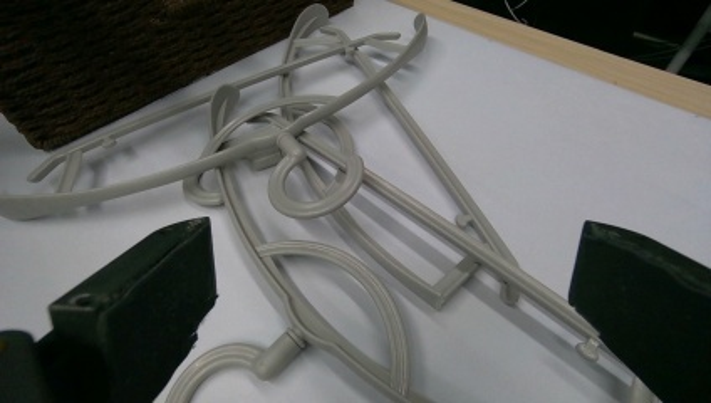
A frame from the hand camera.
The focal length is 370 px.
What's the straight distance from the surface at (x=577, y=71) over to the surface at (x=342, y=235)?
Around 11.4 inches
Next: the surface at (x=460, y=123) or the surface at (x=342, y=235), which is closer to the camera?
The surface at (x=342, y=235)
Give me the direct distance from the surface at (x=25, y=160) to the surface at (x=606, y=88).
Around 20.4 inches
